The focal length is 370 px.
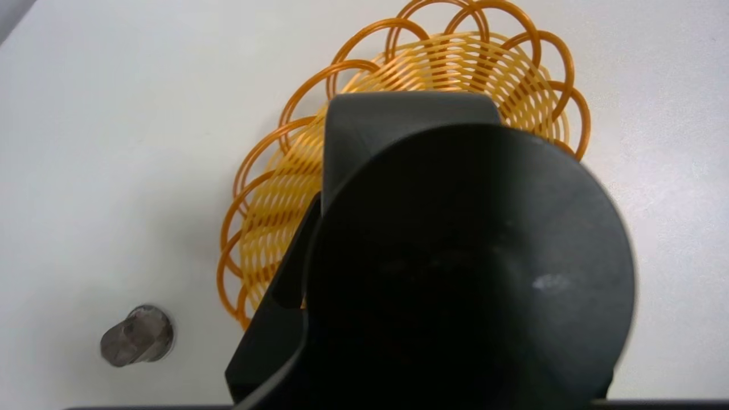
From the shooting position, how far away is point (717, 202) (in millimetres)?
188

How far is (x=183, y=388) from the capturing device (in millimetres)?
231

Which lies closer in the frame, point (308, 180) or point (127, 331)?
point (308, 180)

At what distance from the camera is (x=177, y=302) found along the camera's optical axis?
0.232 m

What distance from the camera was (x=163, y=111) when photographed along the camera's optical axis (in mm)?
237

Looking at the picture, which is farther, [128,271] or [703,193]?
[128,271]

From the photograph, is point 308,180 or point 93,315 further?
point 93,315

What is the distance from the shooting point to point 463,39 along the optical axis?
16.9 cm

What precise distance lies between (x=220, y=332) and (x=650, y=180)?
261 millimetres

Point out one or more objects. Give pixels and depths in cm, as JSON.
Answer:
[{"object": "basket", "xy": [433, 62], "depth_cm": 17.6}]

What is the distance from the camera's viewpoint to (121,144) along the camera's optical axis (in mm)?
240

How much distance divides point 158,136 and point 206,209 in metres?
0.059

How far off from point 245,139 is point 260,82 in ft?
0.121

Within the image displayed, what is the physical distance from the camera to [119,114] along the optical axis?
0.241m

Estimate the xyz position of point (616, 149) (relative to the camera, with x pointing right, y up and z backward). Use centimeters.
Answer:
(13.6, 3.1, -19.6)

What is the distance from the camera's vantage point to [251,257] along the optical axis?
18.0cm

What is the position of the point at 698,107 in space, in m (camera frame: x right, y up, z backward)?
(0.175, 0.052, -0.190)

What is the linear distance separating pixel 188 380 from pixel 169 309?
0.152 feet
